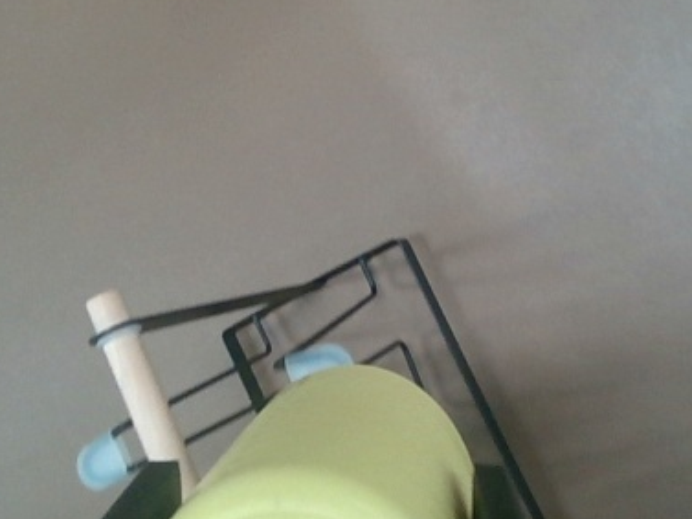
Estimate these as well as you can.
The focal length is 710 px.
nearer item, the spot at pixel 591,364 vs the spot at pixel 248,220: the spot at pixel 591,364
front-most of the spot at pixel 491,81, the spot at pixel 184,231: the spot at pixel 491,81
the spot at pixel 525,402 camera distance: 379 mm
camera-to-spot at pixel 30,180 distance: 509 mm
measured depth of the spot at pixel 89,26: 478 mm
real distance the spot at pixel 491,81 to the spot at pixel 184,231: 214 mm
